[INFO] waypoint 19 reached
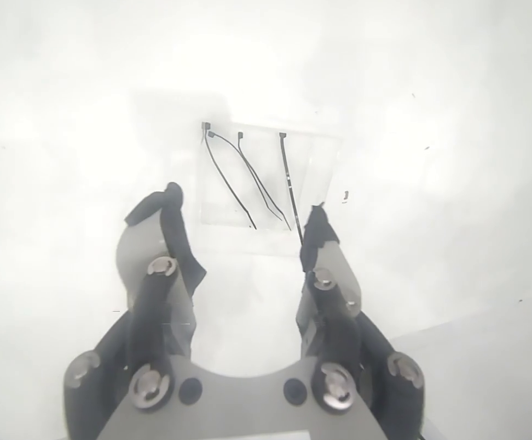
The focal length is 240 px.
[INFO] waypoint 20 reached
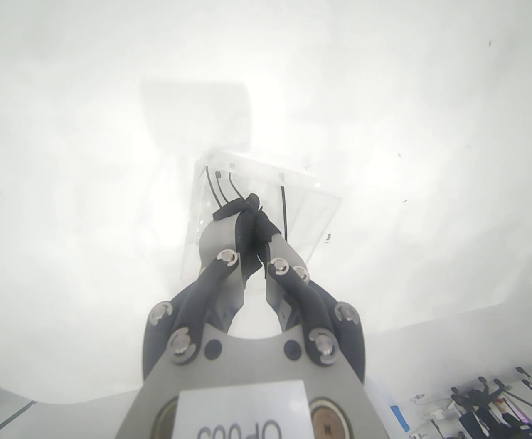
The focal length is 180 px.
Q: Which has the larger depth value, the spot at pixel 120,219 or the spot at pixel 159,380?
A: spot at pixel 120,219
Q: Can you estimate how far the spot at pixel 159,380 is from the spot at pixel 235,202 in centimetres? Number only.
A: 9.4
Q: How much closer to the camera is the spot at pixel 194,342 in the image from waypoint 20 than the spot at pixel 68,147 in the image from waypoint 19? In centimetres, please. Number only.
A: 11.0
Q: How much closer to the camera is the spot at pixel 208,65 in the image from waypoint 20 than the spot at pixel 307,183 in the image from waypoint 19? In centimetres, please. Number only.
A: 10.2
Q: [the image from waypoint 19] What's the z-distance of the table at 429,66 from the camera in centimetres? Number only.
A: 19.6
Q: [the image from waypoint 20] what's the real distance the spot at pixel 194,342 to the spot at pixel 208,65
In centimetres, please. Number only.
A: 14.6
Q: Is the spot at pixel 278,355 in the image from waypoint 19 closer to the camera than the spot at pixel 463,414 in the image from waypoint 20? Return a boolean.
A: True
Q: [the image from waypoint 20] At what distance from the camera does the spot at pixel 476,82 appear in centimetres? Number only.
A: 13.2
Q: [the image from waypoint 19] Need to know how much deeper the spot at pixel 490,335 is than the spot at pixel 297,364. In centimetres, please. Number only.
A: 143.6
